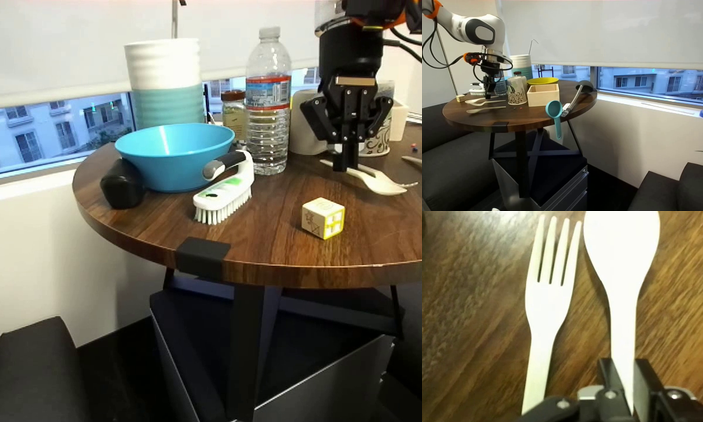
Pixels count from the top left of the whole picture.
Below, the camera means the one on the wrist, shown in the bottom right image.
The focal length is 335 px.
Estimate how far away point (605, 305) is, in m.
0.185
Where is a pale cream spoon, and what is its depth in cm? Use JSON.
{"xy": [622, 231], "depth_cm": 17.0}
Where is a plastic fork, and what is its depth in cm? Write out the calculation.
Position in the image: (549, 305)
Edge pixels: (525, 313), (564, 319)
Apparent size = sqrt((564 - 525)**2 + (319 - 313)**2) = 39 px
Real size ~ 2.1 cm
Distance from the camera = focal length * real size / apparent size = 335 * 2.1 / 39 = 18.0 cm
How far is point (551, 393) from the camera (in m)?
0.185
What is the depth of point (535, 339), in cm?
17.3
